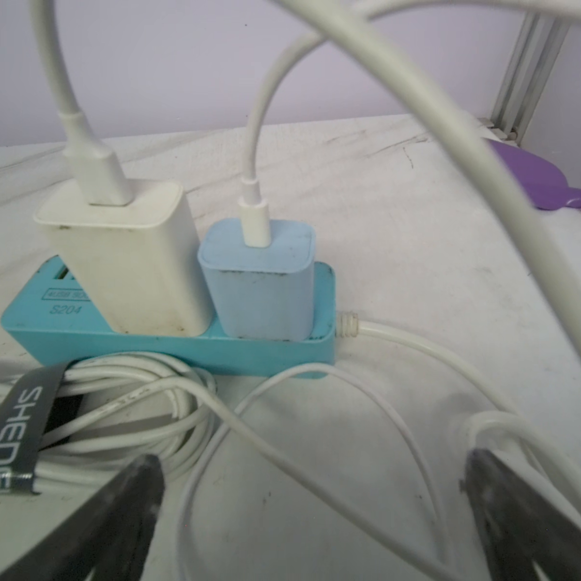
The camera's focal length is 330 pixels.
Query: The distance from the gripper fingertips to the blue power strip at (173, 346) is what? A rough figure will do.
Result: 91 mm
Query: Which way should you move, and how far in each direction, so you point directly at the laptop charger at (123, 261)? A rough figure will do.
Result: 71 mm left, 41 mm up
Query: The laptop charger at (123, 261) — how far ahead of the fingertips along the approach axis? A rough figure will do.
Result: 49 mm
